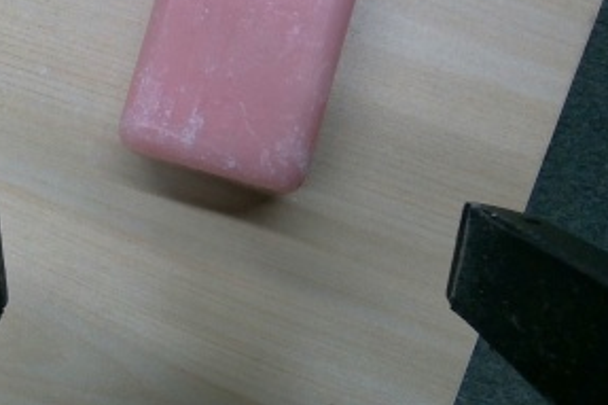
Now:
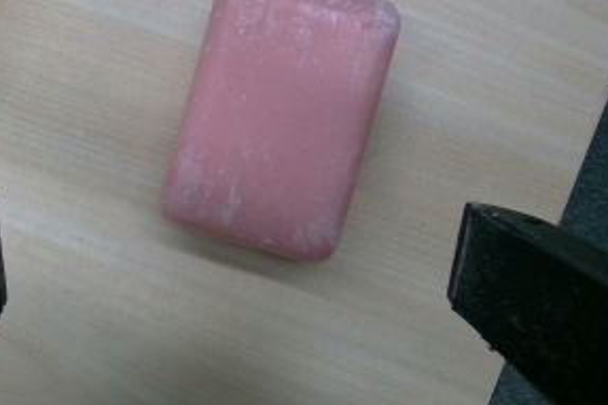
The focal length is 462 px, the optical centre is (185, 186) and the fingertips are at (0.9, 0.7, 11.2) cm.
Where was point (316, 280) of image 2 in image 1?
[290, 221]
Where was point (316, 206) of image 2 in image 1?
[283, 125]
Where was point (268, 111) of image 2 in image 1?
[232, 26]
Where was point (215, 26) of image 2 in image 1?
out of view
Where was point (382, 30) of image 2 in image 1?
out of view
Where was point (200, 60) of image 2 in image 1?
out of view
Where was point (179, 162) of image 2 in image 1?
[138, 81]
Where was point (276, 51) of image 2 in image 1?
out of view
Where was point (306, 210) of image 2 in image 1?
[272, 129]
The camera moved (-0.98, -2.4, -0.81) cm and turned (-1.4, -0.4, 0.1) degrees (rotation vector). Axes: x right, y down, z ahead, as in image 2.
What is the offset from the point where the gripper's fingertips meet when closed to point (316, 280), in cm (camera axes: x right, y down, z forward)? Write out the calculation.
Match in image 1: (290, 221)
Lens distortion: small
With the camera's turn undone = (290, 221) rotated by (1.4, 0.4, -0.1) degrees = (293, 210)
Disparity in y = 210 - 280 = -70 px
Pixels from centre = 210 - 186 = 24 px
Depth = (focal length · move down - pixels from centre · move ahead) / disparity = (462 · (-2.4) - 24 · (-0.81)) / (-70) = (-1108.8 - (-19.44)) / (-70) = -1089.36 / (-70) = 15.6 cm
Right of the camera = (x - centre x) · depth / focal length = (316 - 185) · 15.6 / 462 = 4.4 cm
Down from the camera = (y - centre y) · depth / focal length = (280 - 186) · 15.6 / 462 = 3.2 cm
From the fingertips = (right, down, depth) - fingertips = (4.4, 3.2, 15.6) - (0.9, 0.7, 11.2) = (3.5, 2.5, 4.4) cm
Between the fingers? no
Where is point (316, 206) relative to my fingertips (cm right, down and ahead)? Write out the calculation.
Match in image 1: (283, 125)
Lens distortion: small
With the camera's turn undone = (283, 125) rotated by (1.4, 0.4, -0.1) degrees = (287, 113)
Disparity in y = 113 - 206 = -93 px
Pixels from centre = 113 - 186 = -73 px
Depth = (focal length · move down - pixels from centre · move ahead) / disparity = (462 · (-2.4) - (-73) · (-0.81)) / (-93) = (-1108.8 - 59.13) / (-93) = -1167.93 / (-93) = 12.6 cm
Right of the camera = (x - centre x) · depth / focal length = (316 - 185) · 12.6 / 462 = 3.6 cm
Down from the camera = (y - centre y) · depth / focal length = (206 - 186) · 12.6 / 462 = 0.5 cm
From the fingertips = (right, down, depth) - fingertips = (3.6, 0.5, 12.6) - (0.9, 0.7, 11.2) = (2.7, -0.2, 1.4) cm
Between the fingers? maybe
